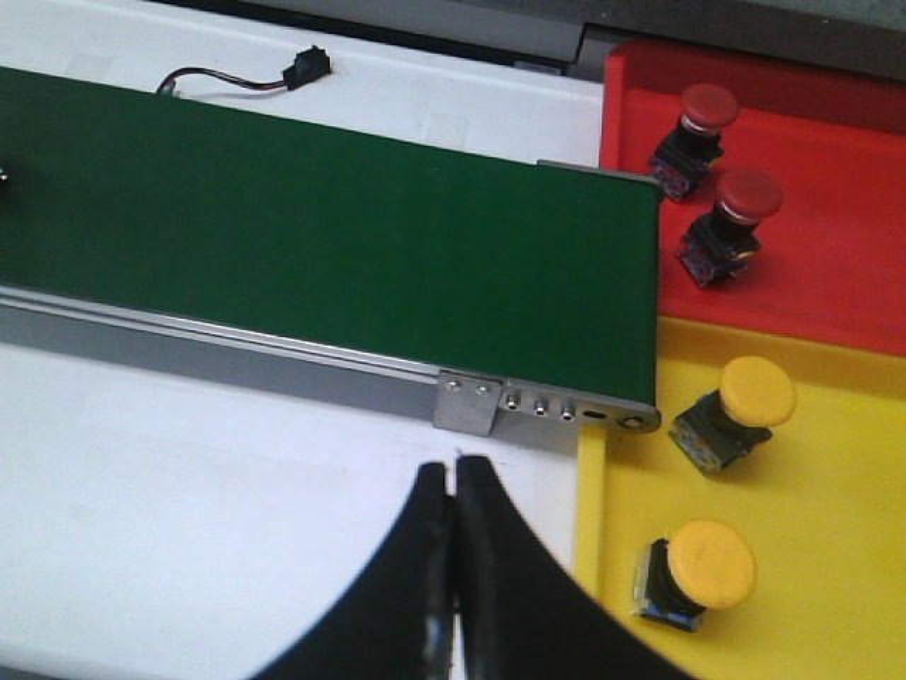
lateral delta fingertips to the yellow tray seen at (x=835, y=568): Right by 8.0 inches
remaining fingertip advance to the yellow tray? 8.4 inches
